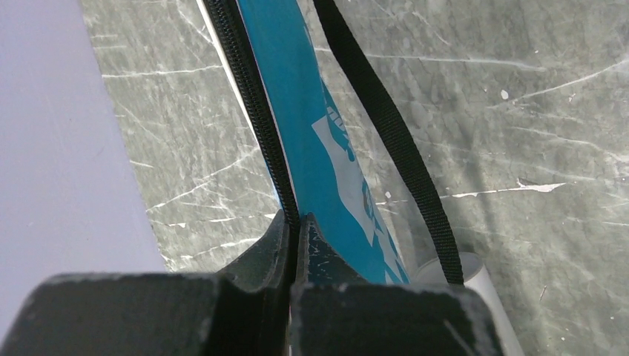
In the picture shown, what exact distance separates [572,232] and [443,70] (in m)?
0.18

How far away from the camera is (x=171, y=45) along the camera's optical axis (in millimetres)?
445

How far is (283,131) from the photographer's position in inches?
5.05

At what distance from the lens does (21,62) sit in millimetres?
453

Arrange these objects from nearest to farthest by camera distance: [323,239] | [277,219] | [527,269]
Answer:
[323,239] < [277,219] < [527,269]

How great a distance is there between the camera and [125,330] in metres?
0.03

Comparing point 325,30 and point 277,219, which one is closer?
point 277,219

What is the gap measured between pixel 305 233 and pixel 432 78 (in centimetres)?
24.4

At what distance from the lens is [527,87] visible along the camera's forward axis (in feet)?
0.86

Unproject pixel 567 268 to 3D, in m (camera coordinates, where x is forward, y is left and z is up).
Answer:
(0.282, -0.226, -0.079)

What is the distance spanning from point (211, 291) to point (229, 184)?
0.43 metres

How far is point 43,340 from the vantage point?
30 mm

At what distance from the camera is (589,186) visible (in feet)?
0.85

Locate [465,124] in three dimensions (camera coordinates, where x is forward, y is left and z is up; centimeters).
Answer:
(29.3, -13.9, 5.1)

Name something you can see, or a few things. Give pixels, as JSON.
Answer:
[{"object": "black strap", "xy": [393, 141]}]

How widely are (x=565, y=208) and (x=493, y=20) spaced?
0.559 feet

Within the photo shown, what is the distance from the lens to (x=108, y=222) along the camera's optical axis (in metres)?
0.52

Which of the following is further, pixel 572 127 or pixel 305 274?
pixel 572 127
